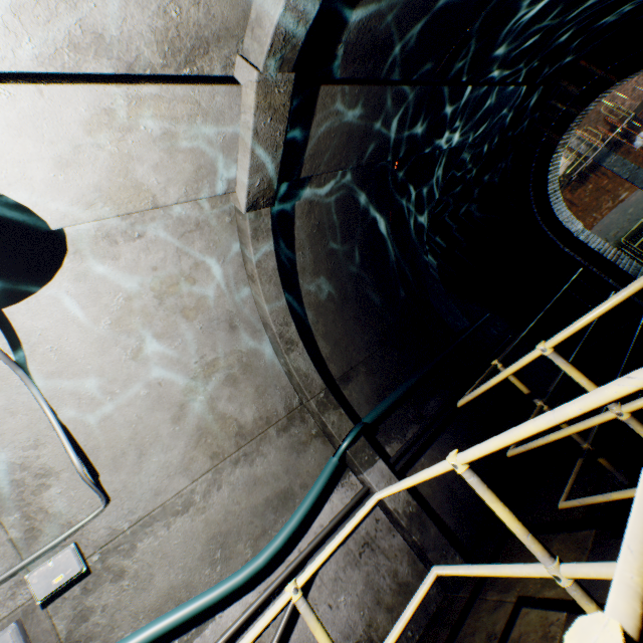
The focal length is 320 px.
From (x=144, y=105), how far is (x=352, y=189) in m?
2.58

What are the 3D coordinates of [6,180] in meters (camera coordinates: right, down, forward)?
(-1.70, -0.76, 1.74)

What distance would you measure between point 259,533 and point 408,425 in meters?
2.06

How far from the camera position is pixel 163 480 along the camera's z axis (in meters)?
2.87

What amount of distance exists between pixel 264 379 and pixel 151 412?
1.14 meters

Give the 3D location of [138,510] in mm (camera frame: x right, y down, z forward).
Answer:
(-1552, 1603, 2721)

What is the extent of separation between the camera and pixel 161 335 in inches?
117

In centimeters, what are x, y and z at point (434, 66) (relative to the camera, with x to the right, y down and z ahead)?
(122, -274, 346)

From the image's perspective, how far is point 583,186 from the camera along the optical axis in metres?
17.0

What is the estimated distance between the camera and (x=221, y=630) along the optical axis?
2518mm

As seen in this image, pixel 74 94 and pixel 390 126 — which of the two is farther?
pixel 390 126

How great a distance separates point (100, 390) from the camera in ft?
8.88

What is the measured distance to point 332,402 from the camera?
11.8ft

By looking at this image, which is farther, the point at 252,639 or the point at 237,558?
the point at 237,558

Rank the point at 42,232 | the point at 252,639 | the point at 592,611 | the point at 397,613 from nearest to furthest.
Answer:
the point at 592,611 → the point at 252,639 → the point at 42,232 → the point at 397,613

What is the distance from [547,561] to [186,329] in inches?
118

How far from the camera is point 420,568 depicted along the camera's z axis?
313cm

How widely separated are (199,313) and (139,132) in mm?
1608

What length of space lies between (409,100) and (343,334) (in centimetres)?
274

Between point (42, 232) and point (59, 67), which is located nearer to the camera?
point (59, 67)

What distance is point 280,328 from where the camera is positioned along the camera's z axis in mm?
3516

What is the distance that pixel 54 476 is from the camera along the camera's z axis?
2.51 m

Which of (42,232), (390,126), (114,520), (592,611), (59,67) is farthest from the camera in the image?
(390,126)
